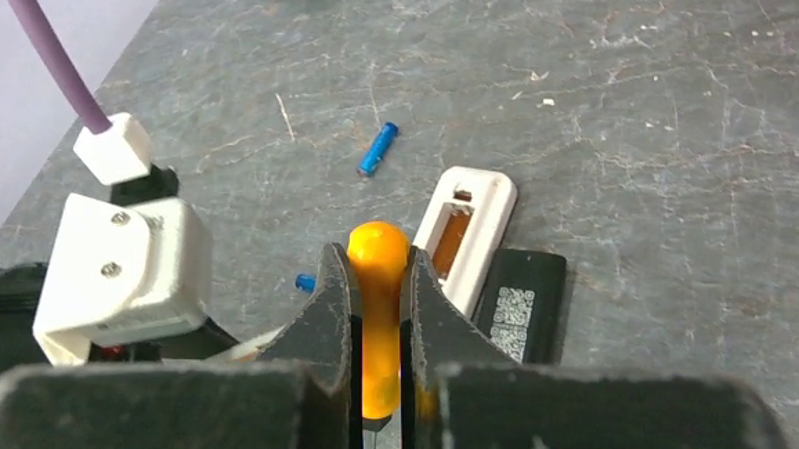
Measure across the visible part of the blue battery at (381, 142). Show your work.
Real size ≈ 4.2 cm
Endpoints: (363, 174), (393, 124)
Size in the image = √((393 - 363)² + (174 - 124)²) = 58 px
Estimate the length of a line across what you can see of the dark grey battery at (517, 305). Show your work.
Real size ≈ 4.1 cm
Endpoints: (480, 300), (559, 311)
Size in the image = √((559 - 480)² + (311 - 300)²) = 80 px
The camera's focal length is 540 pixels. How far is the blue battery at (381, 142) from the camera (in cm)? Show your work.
Distance = focal length × real size / size in the image = 540 × 4.2 / 58 = 39.1 cm
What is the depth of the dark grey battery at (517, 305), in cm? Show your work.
Distance = focal length × real size / size in the image = 540 × 4.1 / 80 = 27.7 cm
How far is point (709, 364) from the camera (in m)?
0.24
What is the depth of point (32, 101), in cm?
69.8
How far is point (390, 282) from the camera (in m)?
0.13
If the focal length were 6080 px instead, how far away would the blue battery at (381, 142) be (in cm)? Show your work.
Distance = focal length × real size / size in the image = 6080 × 4.2 / 58 = 440.3 cm
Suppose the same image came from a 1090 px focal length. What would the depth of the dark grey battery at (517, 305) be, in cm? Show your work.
Distance = focal length × real size / size in the image = 1090 × 4.1 / 80 = 55.9 cm
